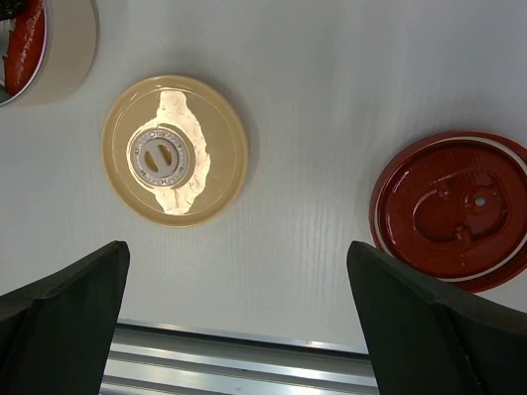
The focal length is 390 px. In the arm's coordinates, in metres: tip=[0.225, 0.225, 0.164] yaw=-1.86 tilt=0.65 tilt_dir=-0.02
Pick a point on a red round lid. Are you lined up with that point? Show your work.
Red round lid: at (462, 201)
Where the gripper would land if it went straight down: (279, 178)
Gap right in the image ≈ 0.130 m
Gap up in the image ≈ -0.013 m
Image right, in the arm's axes = (cos(yaw), sin(yaw)) = (cos(-1.86), sin(-1.86)) = (-0.285, -0.958)
Image up, in the arm's axes = (-sin(yaw), cos(yaw)) = (0.958, -0.285)
Move = gap right × image right + gap up × image up = 0.130 × (-0.285, -0.958) + (-0.013) × (0.958, -0.285) = (-0.050, -0.121) m
Goal = tip + move = (0.225, 0.225) + (-0.050, -0.121) = (0.175, 0.104) m
Distance to move = √((-0.050)² + (-0.121)²) = 0.131 m
Lined up (within 0.02 m)? 0.131 ≥ 0.02, so no
